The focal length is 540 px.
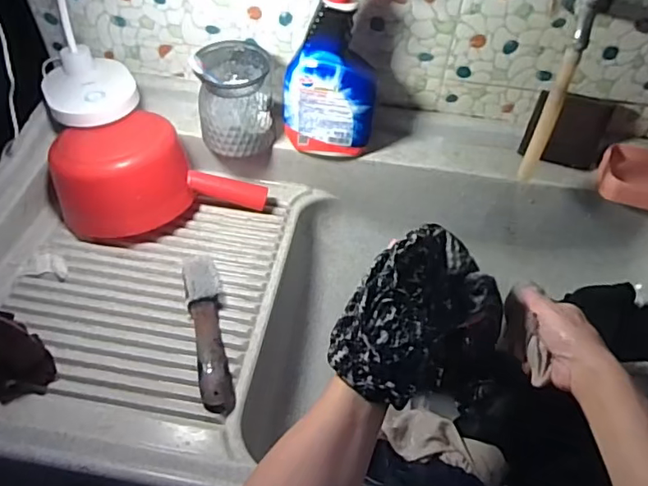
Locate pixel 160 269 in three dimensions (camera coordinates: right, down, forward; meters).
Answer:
(-0.211, 0.034, 0.698)

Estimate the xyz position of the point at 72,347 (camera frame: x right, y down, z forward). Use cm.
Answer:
(-28.4, 11.8, 61.0)

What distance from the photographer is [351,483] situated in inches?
17.90

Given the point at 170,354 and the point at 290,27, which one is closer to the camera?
the point at 170,354

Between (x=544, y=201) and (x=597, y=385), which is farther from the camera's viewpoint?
(x=544, y=201)

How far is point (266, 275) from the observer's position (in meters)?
0.70

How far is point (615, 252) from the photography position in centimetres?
81.1

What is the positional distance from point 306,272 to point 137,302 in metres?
0.25

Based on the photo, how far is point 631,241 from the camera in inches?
31.27

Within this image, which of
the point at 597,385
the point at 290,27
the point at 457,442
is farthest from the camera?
the point at 290,27

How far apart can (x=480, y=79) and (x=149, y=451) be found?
0.62m

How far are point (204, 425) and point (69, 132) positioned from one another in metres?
0.44

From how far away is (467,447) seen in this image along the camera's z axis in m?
0.66

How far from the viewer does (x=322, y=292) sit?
33.18 inches

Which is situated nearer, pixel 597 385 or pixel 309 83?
pixel 597 385

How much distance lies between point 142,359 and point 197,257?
14.3 centimetres

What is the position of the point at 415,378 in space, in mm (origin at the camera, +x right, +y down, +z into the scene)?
(85, 127, 505)

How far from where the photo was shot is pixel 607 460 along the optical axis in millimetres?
470

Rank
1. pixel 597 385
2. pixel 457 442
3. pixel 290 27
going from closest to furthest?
pixel 597 385, pixel 457 442, pixel 290 27

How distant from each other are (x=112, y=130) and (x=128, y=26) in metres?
0.17

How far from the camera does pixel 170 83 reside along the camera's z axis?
830 mm

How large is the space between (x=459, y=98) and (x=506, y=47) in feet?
0.32

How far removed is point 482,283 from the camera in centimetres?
57.7
